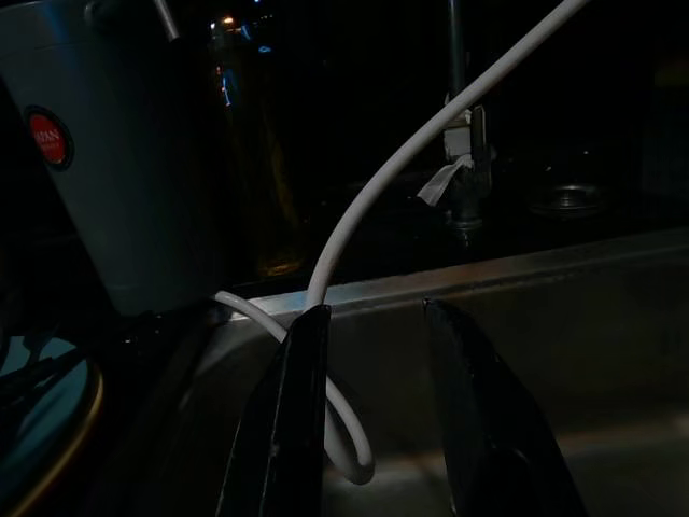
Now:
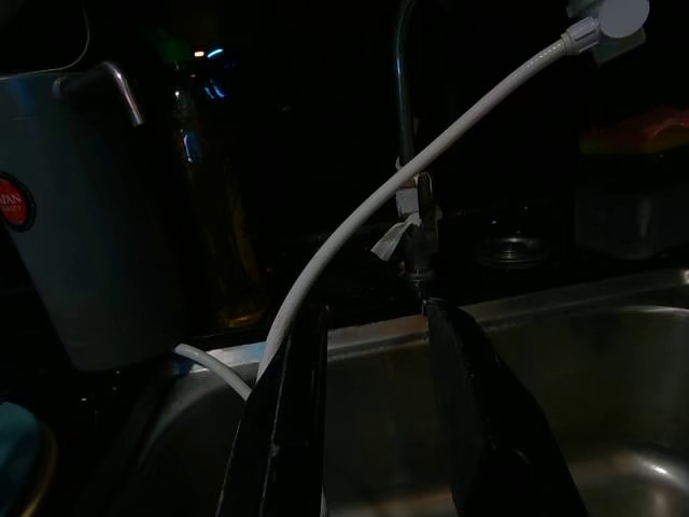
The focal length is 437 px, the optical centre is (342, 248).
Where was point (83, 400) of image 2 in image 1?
[127, 341]
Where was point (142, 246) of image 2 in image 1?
[180, 188]
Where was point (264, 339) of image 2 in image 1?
[305, 288]
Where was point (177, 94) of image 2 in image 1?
[212, 26]
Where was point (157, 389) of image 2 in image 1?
[198, 334]
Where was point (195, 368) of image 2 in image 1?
[235, 316]
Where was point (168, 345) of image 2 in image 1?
[207, 291]
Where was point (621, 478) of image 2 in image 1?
[682, 442]
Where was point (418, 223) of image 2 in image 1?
[469, 165]
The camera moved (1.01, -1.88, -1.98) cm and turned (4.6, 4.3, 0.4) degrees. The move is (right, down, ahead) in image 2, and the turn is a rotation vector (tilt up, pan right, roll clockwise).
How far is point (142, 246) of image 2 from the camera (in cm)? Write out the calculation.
Match in image 1: (180, 188)
Lens distortion: small
Without the rotation = (180, 188) rotated by (-4.6, -4.3, -0.4) degrees = (143, 223)
Disparity in y = 223 - 246 = -23 px
Pixels from centre = 223 - 248 = -25 px
Depth = (focal length * move down - pixels from centre * move ahead) / disparity = (437 * (-1.88) - (-25) * (-1.98)) / (-23) = (-821.56 - 49.5) / (-23) = -871.06 / (-23) = 37.9 cm
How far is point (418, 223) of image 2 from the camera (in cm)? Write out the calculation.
Match in image 1: (469, 165)
Lens distortion: small
Without the rotation = (469, 165) rotated by (-4.6, -4.3, -0.4) degrees = (432, 201)
Disparity in y = 201 - 223 = -22 px
Pixels from centre = 201 - 248 = -47 px
Depth = (focal length * move down - pixels from centre * move ahead) / disparity = (437 * (-1.88) - (-47) * (-1.98)) / (-22) = (-821.56 - 93.06) / (-22) = -914.62 / (-22) = 41.6 cm
